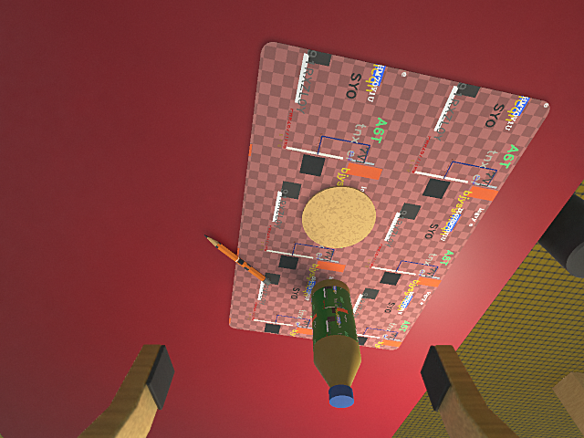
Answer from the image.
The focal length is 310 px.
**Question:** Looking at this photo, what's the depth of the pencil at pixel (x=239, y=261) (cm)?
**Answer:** Approximately 47.7 cm.

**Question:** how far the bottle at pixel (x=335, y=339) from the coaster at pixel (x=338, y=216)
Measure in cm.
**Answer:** About 16.5 cm apart.

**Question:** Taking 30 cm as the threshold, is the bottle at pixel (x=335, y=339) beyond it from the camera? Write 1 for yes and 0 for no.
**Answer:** 1

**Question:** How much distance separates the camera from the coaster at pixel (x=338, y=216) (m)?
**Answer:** About 0.433 m from the camera.

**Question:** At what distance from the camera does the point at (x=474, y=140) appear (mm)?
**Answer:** That's 372 mm.

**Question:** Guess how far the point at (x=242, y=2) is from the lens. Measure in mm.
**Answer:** 304 mm from the camera.

